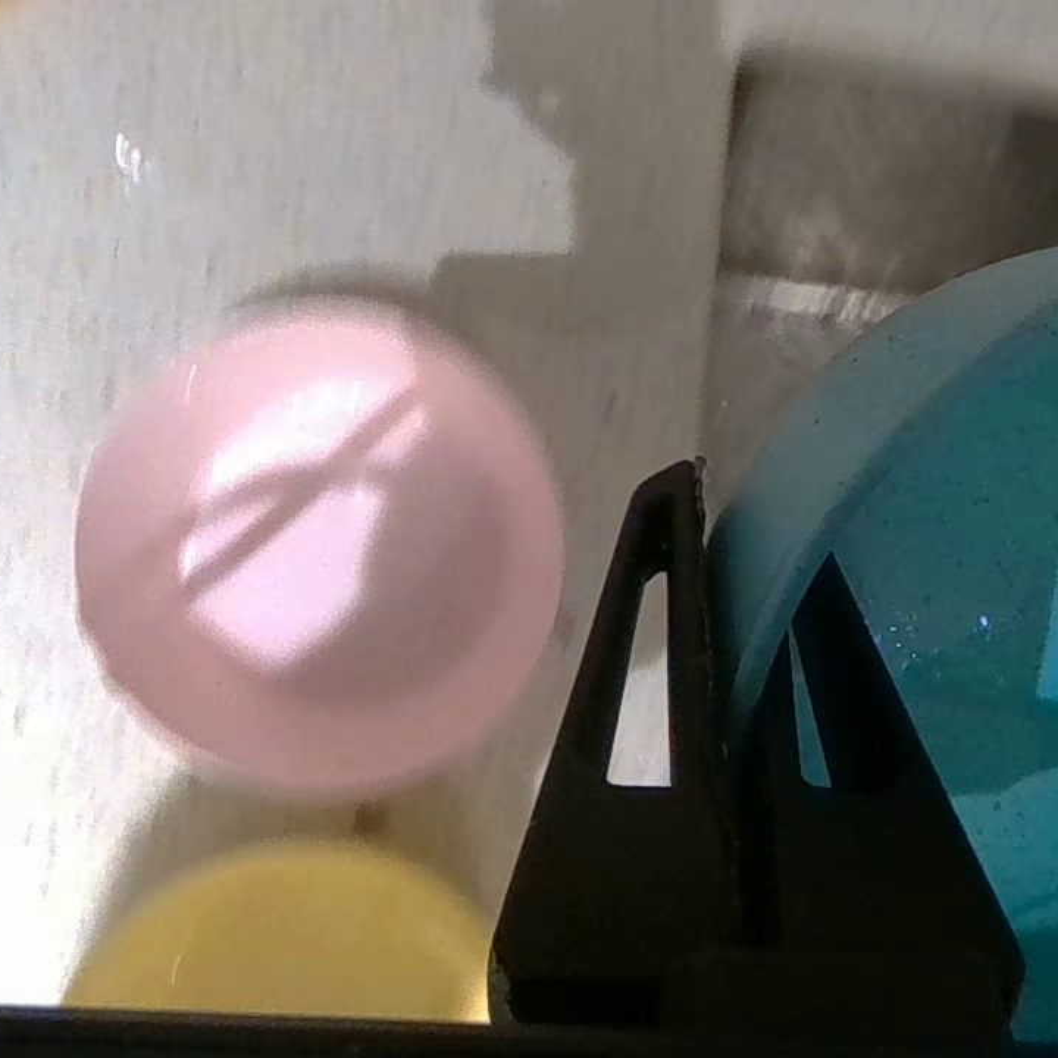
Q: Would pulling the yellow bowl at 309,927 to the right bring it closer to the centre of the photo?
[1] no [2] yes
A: 2
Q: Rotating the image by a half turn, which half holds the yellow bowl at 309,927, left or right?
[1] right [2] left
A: 1
